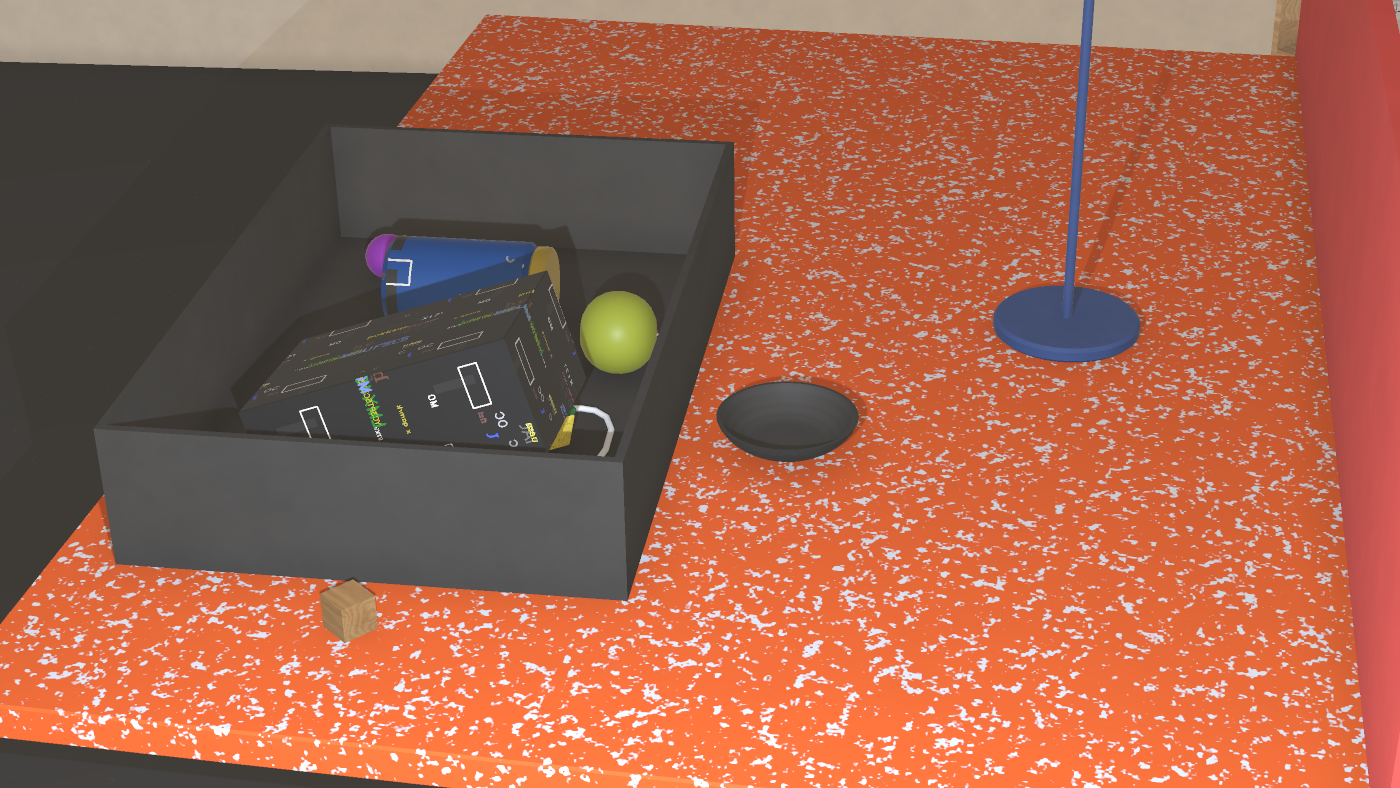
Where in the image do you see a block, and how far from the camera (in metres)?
(348,611), 1.660 metres

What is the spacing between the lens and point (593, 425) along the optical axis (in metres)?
1.938

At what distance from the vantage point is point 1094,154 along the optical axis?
2.438 m

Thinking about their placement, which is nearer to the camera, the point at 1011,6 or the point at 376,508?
the point at 376,508

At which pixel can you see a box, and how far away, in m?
(433, 375), 1.703 m

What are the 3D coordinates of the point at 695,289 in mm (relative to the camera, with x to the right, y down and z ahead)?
(-4, -90, 1972)

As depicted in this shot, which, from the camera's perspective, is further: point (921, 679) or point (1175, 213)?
point (1175, 213)

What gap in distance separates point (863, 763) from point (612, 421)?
49.8cm

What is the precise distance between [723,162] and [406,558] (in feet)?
1.910

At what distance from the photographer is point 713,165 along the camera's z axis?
85.81 inches

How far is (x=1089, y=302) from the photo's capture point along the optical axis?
210.2 centimetres

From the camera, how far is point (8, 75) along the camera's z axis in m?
4.826

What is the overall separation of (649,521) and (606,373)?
0.257m

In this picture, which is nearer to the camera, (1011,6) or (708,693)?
(708,693)

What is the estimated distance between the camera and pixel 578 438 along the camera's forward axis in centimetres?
191.9

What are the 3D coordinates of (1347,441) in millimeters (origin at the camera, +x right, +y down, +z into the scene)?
(510, 37, 1806)

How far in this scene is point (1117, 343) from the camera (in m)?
2.033

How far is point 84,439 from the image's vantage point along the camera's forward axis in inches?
136.76

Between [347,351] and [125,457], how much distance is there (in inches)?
7.58
